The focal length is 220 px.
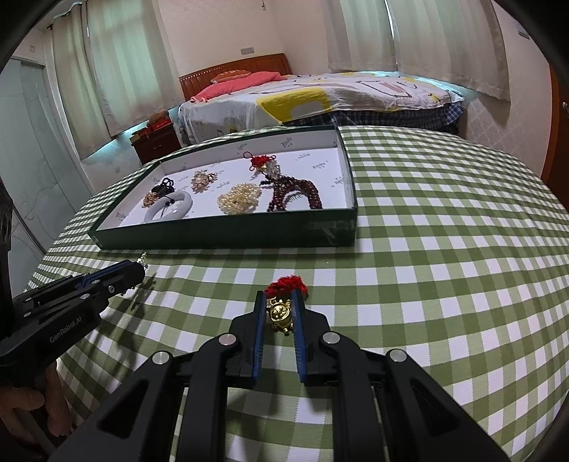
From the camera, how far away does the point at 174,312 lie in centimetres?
14.6

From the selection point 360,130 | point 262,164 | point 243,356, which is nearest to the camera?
point 243,356

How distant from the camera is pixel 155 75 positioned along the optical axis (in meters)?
1.504

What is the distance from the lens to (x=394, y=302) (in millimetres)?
118

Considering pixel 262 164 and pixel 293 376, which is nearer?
pixel 293 376

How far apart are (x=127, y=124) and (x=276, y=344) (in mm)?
2569

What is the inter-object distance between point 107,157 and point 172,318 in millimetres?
2684

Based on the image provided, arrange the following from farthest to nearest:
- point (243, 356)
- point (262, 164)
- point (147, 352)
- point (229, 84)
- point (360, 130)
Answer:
point (229, 84), point (360, 130), point (262, 164), point (147, 352), point (243, 356)

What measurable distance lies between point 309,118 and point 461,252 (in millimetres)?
550

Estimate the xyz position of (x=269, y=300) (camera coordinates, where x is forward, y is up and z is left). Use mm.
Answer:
(130, -34, 5)

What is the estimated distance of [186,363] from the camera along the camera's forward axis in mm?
66

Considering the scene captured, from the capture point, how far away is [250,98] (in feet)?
1.731

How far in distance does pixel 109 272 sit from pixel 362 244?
197mm

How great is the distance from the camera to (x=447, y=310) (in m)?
0.102

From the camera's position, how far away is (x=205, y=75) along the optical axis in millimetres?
1804

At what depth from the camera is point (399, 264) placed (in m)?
0.136

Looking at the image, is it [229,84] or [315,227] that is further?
[229,84]

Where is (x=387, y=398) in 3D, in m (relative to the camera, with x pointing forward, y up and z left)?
(0.051, -0.050, -0.036)

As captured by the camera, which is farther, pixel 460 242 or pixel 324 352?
pixel 460 242

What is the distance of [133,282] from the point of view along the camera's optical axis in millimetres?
147

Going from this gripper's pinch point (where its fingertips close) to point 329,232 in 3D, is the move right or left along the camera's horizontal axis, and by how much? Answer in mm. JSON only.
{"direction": "right", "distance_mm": 35}

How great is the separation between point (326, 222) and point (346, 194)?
7.1 centimetres

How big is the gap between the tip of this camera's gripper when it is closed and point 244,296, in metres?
0.029

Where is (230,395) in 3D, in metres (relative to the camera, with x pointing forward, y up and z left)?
(0.098, -0.084, 0.026)

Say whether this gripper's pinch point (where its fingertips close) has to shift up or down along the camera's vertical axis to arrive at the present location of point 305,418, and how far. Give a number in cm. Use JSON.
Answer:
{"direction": "down", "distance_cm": 5.1}

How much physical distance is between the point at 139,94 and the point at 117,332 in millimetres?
2555

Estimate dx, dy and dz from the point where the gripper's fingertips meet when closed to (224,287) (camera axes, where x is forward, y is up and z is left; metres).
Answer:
(0.026, 0.005, 0.040)
